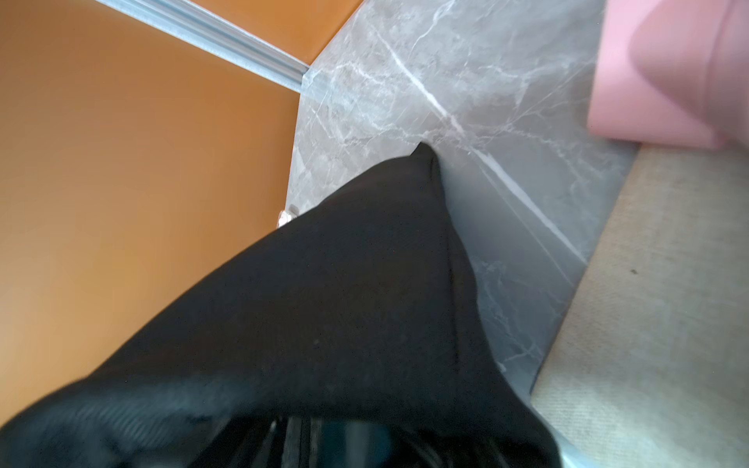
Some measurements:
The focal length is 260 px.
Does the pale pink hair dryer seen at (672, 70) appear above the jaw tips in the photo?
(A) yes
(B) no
(A)
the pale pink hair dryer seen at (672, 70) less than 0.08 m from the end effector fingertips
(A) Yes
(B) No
(B)
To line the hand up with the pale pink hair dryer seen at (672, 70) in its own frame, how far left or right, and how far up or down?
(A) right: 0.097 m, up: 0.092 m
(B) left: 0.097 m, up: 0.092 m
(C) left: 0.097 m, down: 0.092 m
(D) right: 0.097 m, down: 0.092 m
(A)
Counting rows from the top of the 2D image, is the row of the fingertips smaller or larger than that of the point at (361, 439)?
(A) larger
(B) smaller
(B)
